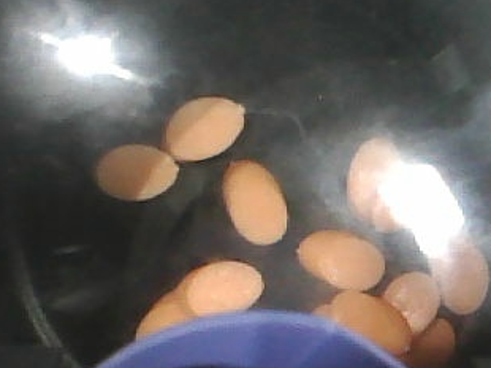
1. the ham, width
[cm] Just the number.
1.8
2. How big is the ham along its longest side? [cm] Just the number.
2.7
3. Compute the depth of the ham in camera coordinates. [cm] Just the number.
23.3
